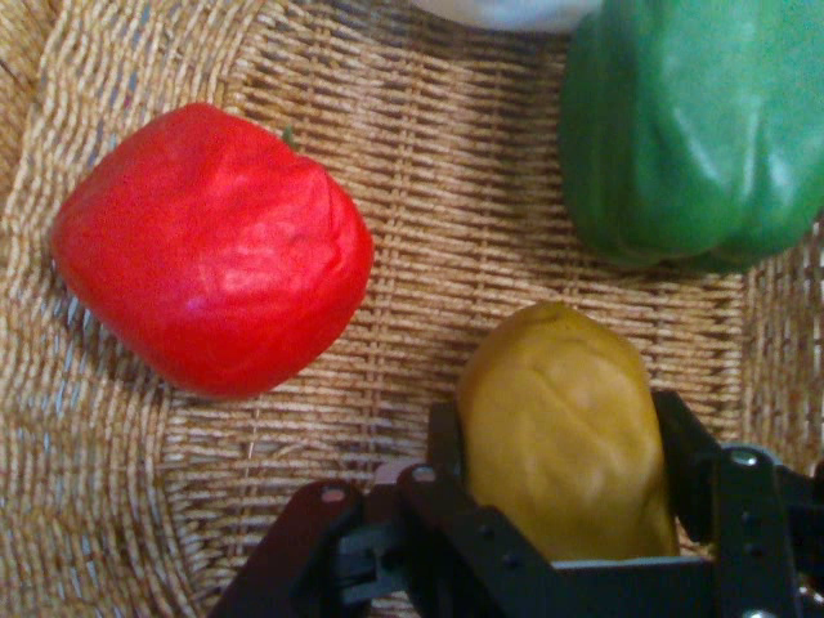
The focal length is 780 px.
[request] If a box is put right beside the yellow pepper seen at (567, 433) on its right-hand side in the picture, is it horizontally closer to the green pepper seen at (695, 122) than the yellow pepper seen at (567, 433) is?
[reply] yes
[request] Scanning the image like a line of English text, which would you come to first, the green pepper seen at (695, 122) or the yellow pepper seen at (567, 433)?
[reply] the yellow pepper
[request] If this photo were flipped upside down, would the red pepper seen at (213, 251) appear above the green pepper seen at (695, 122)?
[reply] yes
